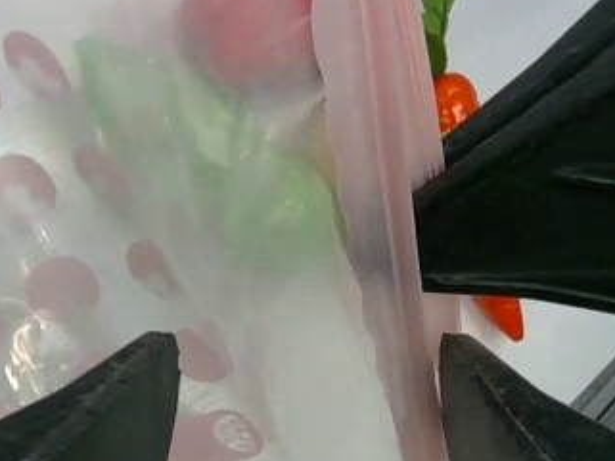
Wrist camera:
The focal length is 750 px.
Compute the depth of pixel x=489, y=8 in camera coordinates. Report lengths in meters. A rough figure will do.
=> approximately 0.45 m
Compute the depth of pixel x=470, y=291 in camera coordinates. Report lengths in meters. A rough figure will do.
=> approximately 0.13 m
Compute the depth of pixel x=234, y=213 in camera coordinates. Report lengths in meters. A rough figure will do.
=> approximately 0.34 m
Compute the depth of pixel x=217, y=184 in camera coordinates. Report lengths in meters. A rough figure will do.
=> approximately 0.34 m
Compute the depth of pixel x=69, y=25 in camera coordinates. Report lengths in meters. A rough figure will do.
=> approximately 0.32 m
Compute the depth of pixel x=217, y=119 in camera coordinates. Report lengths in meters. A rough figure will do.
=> approximately 0.35 m
